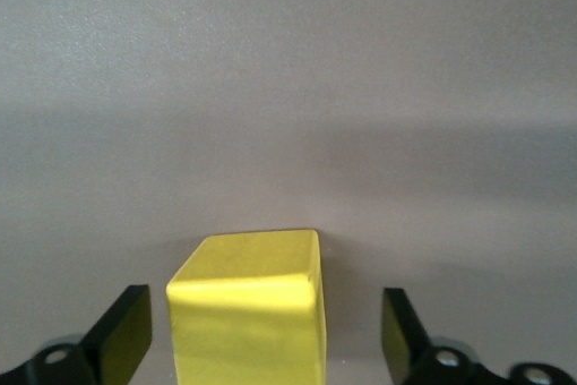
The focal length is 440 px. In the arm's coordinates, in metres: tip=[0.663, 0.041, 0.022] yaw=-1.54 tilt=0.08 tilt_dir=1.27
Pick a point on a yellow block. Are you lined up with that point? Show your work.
Yellow block: at (250, 323)
Spot straight below the gripper: (270, 302)
Gap right in the picture ≈ -0.003 m
Gap up in the picture ≈ 0.003 m
Picture right, in the arm's axes = (cos(yaw), sin(yaw)) = (cos(-1.54), sin(-1.54)) = (0.031, -1.000)
Picture up, in the arm's axes = (-sin(yaw), cos(yaw)) = (1.000, 0.031)
Move = gap right × picture right + gap up × picture up = -0.003 × (0.031, -1.000) + 0.003 × (1.000, 0.031) = (0.003, 0.003) m
Goal = tip + move = (0.663, 0.041) + (0.003, 0.003) = (0.666, 0.044) m
Distance to move = √(0.003² + 0.003²) = 0.004 m
Lined up (within 0.02 m)? 0.004 < 0.02, so yes
